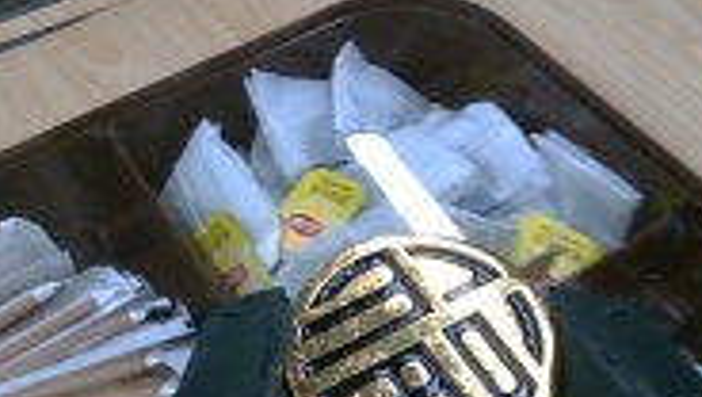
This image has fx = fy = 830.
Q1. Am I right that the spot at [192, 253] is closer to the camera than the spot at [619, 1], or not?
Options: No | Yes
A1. Yes

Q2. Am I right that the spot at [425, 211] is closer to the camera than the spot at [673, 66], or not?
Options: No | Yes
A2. Yes

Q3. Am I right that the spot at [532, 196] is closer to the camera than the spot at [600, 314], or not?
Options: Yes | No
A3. No

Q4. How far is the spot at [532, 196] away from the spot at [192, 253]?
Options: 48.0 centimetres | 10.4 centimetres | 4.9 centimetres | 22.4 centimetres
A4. 10.4 centimetres

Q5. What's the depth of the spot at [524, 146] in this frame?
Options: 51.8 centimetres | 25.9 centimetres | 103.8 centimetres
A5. 25.9 centimetres

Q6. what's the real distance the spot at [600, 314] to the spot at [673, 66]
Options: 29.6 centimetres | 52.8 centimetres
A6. 29.6 centimetres

